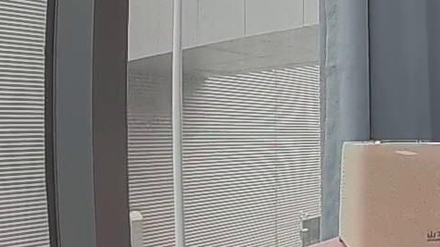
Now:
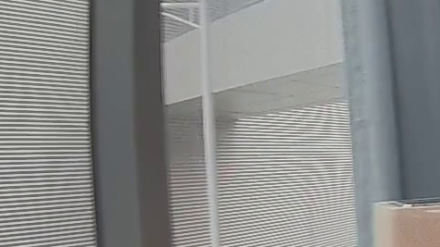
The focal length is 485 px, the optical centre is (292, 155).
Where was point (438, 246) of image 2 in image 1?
[408, 188]
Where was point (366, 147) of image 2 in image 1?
[336, 93]
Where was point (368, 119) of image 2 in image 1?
[339, 65]
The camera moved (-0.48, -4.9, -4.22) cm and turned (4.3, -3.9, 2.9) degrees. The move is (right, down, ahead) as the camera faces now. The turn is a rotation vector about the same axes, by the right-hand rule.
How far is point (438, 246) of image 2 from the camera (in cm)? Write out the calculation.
Match in image 1: (408, 188)
Lens distortion: too large to triangulate
Depth by eye ≈ 67.9 cm
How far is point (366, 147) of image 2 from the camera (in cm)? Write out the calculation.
Match in image 1: (336, 93)
Lens distortion: small
With the camera's turn undone = (336, 93) rotated by (-4.3, 3.9, -2.9) degrees = (367, 126)
Shift in y = 126 − 147 = -21 px
Pixels from centre = 126 − 155 = -29 px
Depth = (focal length × move down − pixels from centre × move ahead) / shift = (485 × (-4.9) − (-29) × (-4.22)) / (-21) = (-2376.5 − 122.38) / (-21) = -2498.88 / (-21) = 119.0 cm
